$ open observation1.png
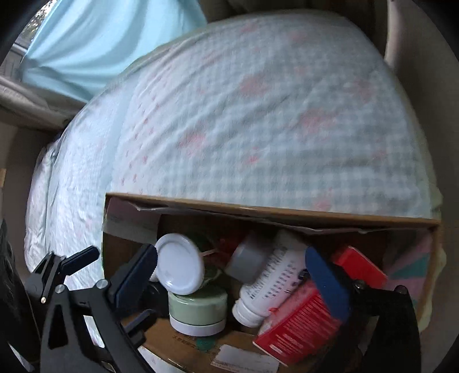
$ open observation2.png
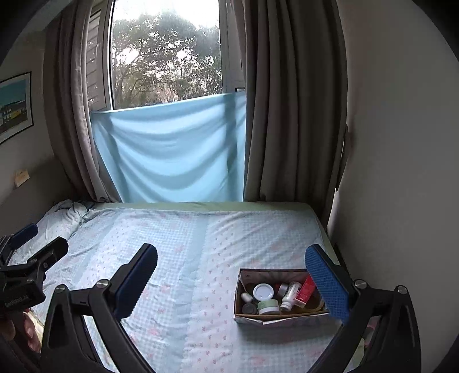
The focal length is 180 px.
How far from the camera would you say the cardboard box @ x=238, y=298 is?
47.9 cm.

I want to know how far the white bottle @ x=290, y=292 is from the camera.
50.2 cm.

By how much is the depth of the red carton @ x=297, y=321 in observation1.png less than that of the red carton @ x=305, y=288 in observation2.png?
37.9 cm.

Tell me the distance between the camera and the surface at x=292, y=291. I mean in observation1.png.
13.3 cm.

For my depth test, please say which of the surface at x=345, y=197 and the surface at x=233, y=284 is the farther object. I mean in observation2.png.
The surface at x=345, y=197.

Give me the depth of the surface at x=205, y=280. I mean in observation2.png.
62.6 cm.

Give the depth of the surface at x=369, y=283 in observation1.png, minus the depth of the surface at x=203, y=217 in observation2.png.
-86.2 cm.

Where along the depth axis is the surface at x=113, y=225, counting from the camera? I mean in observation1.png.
17.5 cm.

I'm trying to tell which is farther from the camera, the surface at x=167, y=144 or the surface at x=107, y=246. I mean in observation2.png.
The surface at x=167, y=144.

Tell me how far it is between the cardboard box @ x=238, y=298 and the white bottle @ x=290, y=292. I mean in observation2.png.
17.8 cm.

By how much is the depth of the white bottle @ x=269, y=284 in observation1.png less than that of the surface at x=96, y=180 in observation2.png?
86.6 cm.

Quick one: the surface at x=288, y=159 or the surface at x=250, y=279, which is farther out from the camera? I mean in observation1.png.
The surface at x=288, y=159.

